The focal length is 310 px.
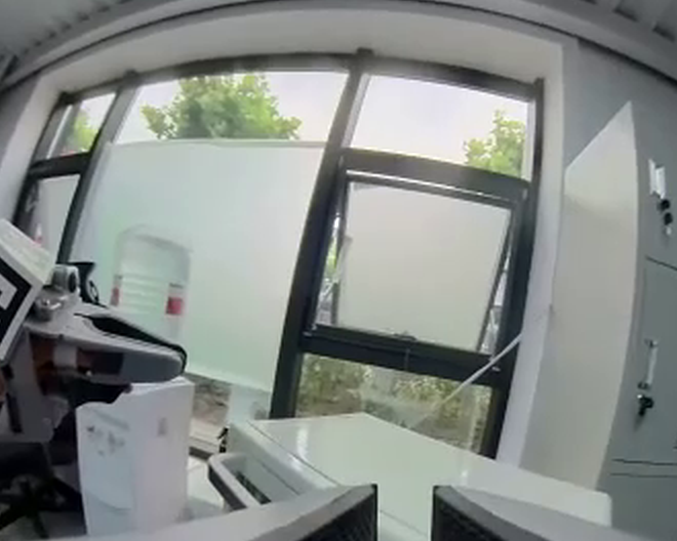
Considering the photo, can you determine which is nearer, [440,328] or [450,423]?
[450,423]

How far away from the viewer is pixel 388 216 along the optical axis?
144.4cm

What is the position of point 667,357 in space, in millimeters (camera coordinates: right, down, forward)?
(666, 146, 403)

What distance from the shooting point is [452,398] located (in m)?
1.154

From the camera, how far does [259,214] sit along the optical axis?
1.515m

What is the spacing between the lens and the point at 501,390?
1.033 m

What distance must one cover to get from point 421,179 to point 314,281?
2.083 feet

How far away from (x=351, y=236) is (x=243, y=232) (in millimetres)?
513

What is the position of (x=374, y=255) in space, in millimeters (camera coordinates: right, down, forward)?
(162, -73, 1440)

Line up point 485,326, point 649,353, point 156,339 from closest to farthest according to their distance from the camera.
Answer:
point 156,339 → point 649,353 → point 485,326

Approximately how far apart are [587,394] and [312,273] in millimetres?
1061

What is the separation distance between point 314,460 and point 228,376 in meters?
1.251

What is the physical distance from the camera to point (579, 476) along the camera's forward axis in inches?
17.38

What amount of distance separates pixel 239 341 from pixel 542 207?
4.635 feet

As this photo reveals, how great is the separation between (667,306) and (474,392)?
855 mm

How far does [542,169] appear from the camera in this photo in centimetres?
114.9

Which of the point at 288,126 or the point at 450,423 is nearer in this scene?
the point at 450,423

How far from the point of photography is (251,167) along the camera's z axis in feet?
5.219

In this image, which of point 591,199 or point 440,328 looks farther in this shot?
point 440,328

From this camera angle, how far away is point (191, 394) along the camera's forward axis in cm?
102.3

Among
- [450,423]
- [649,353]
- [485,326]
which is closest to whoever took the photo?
[649,353]

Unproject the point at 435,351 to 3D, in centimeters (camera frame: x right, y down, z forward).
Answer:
(38.0, 31.4, 115.5)

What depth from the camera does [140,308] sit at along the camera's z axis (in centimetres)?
90.7
